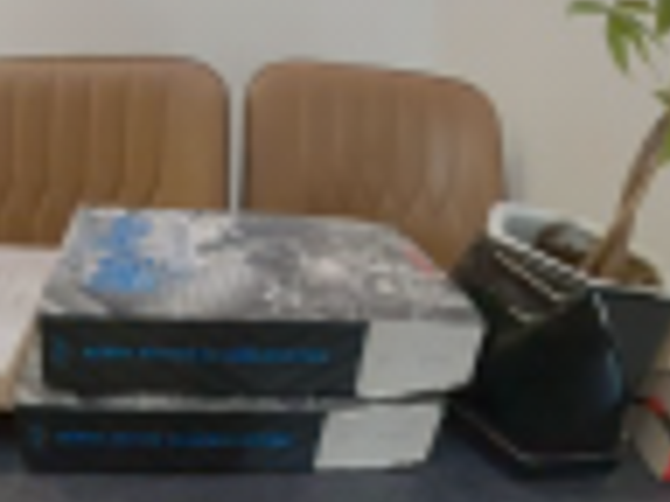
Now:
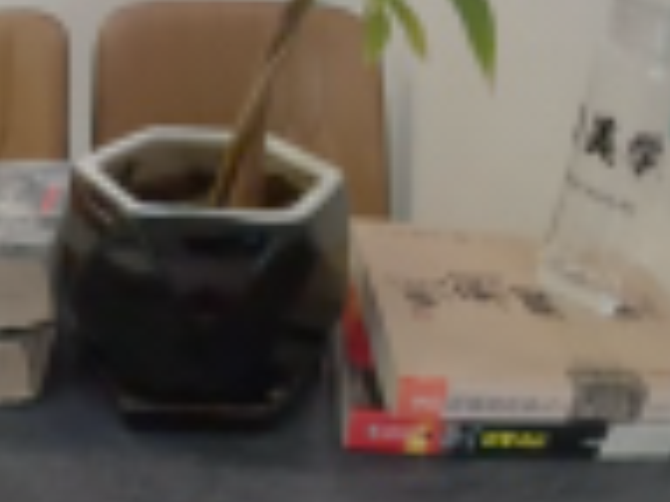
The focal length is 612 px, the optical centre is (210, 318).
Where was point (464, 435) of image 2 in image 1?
out of view
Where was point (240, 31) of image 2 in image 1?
[382, 98]
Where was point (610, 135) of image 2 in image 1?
out of view
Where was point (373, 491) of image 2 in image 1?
out of view
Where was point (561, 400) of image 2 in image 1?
out of view
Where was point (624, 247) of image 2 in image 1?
out of view
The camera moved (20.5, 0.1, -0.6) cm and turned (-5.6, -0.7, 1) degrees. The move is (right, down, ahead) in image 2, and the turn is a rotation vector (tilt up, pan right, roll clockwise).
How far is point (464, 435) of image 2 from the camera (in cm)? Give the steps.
In image 1: out of view, so can't triangulate
Estimated depth ~ 27.8 cm
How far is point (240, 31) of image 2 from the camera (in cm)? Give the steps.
In image 1: (382, 98)
Lens distortion: too large to triangulate
Estimated depth ~ 77.5 cm
